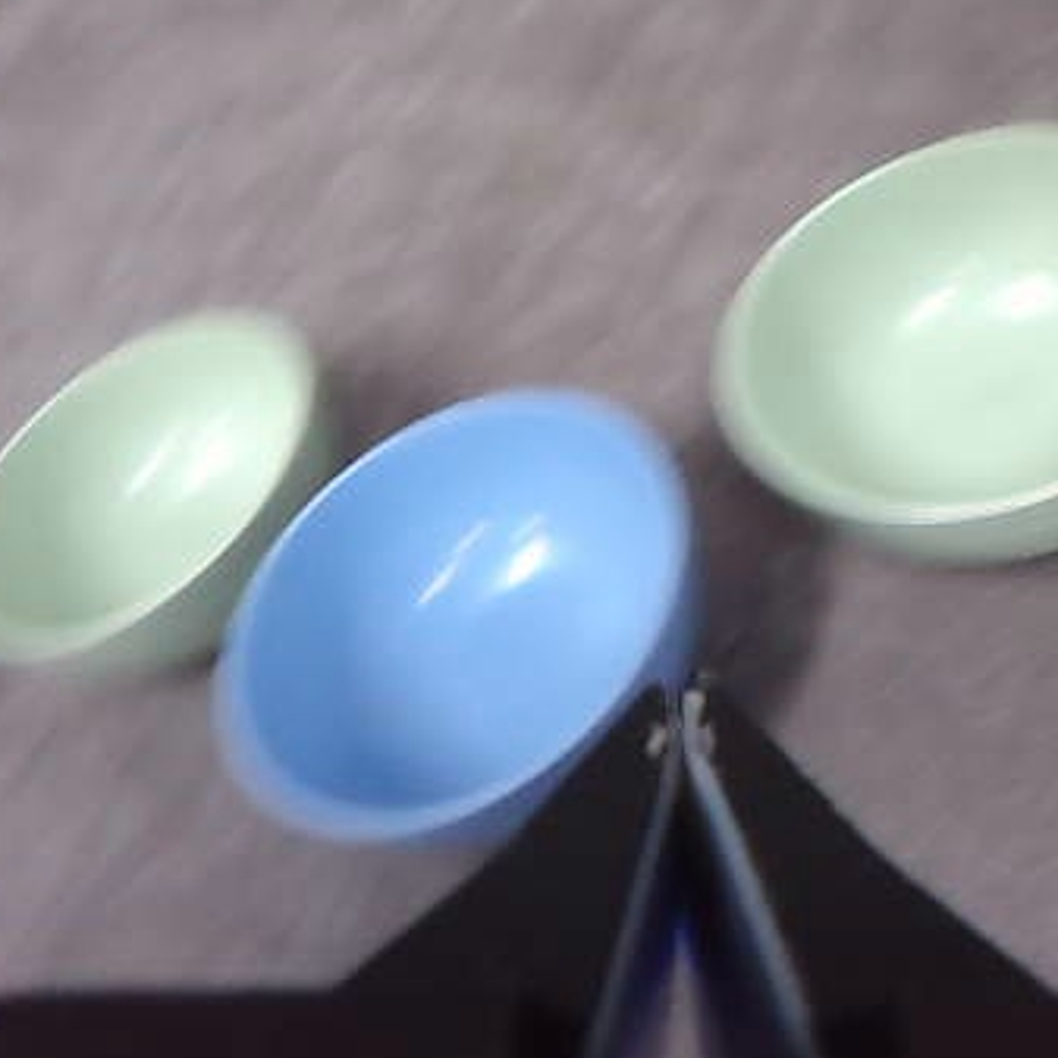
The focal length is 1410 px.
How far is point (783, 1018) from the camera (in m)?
0.082
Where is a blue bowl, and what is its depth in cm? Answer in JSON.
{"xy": [459, 610], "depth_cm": 43.6}
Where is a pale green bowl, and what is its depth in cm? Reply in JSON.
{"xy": [984, 350], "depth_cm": 42.6}
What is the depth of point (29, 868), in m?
0.449
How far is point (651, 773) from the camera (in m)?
0.109
